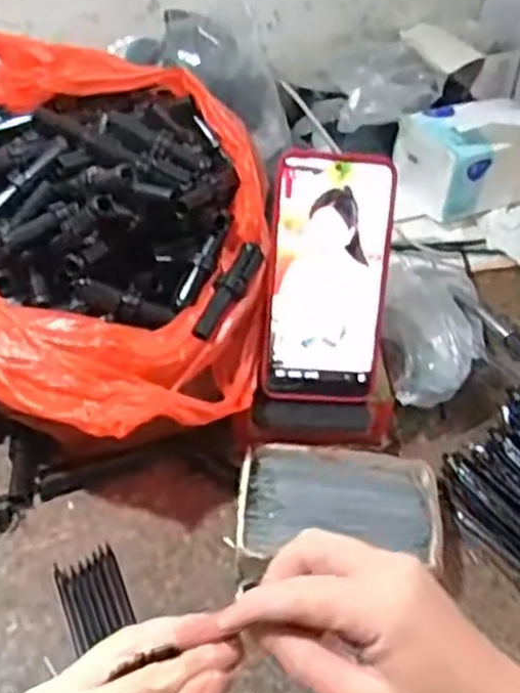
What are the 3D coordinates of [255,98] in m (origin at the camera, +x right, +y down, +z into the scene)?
(-0.004, -0.226, 0.684)

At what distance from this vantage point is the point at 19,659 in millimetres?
447

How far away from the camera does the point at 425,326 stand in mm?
558

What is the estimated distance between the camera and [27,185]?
48.7cm

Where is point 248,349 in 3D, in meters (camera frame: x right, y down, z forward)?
(-0.007, 0.002, 0.501)

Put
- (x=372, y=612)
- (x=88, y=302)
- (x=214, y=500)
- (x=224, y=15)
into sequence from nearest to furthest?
(x=372, y=612)
(x=88, y=302)
(x=214, y=500)
(x=224, y=15)

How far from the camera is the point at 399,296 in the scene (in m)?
0.577

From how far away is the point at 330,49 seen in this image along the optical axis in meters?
0.848

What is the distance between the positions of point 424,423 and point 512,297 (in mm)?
209

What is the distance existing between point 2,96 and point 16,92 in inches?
0.41

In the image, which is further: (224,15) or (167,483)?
(224,15)

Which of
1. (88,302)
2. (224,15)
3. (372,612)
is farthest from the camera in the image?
(224,15)

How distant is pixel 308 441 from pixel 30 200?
0.798 feet

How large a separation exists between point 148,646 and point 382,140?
23.11 inches

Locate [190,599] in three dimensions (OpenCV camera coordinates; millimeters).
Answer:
(-42, 156, 478)

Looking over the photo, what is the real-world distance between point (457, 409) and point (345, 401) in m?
0.134

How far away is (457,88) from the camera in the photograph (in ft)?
2.824

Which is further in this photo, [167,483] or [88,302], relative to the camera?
[167,483]

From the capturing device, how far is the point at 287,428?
52.5 cm

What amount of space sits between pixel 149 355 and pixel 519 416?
0.283 metres

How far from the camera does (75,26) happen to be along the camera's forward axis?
713 mm

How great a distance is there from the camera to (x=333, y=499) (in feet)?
1.672

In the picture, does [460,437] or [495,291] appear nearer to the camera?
[460,437]
